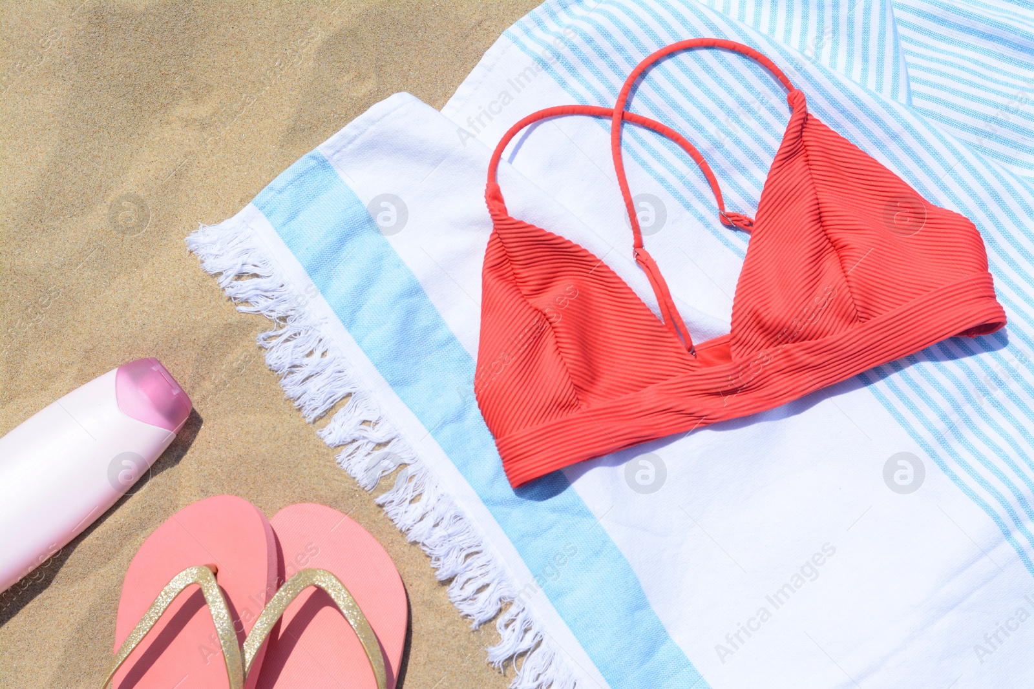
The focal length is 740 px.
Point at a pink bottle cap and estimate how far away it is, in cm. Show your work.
Location: (151, 394)
Edge pixels: (118, 368), (184, 420)
Apparent size = √((184 - 118)² + (420 - 368)²) = 84 px
Physical size ≈ 5.3 cm
Distance from the camera = focal length · physical size / apparent size = 740 · 5.3 / 84 = 46.7 cm
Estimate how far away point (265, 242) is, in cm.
48.8
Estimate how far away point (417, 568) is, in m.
0.473
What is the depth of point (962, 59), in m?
0.508
